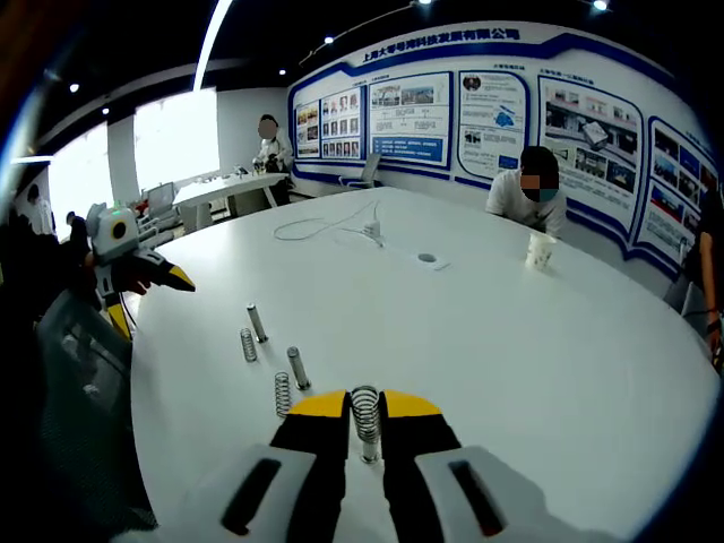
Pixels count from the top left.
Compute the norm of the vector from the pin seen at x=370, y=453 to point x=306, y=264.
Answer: About 390 millimetres apart.
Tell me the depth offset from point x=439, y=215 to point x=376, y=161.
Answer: It's 1749 millimetres deeper.
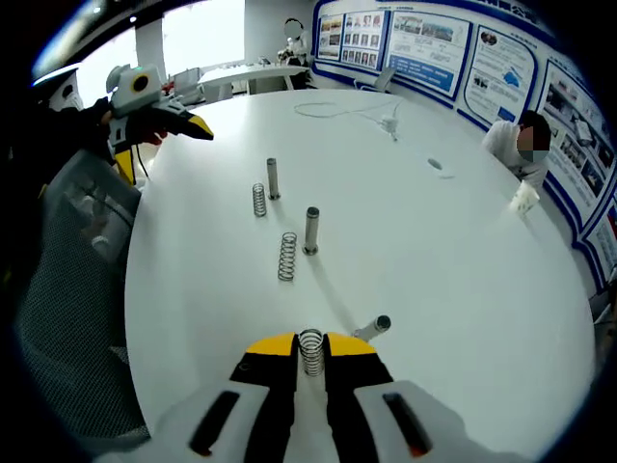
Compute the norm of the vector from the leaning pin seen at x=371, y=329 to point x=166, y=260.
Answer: About 232 millimetres apart.
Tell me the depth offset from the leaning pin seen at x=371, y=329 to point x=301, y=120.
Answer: It's 337 millimetres deeper.
